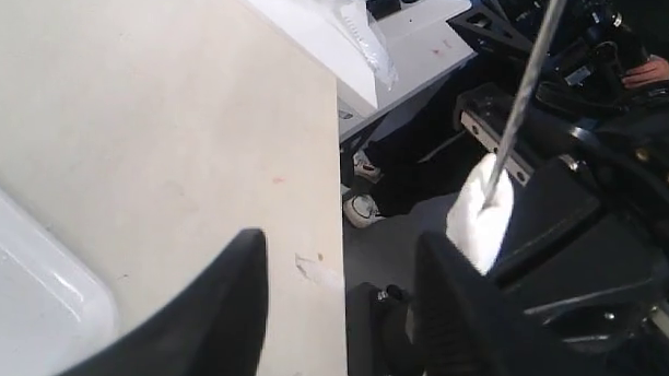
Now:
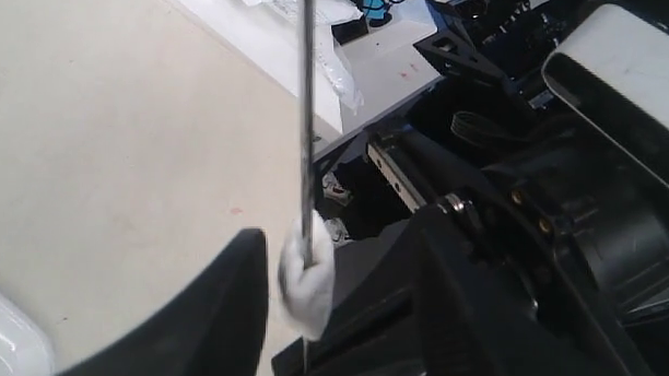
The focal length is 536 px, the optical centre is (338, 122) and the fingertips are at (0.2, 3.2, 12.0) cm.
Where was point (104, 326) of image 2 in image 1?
[160, 283]
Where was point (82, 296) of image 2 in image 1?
[140, 255]
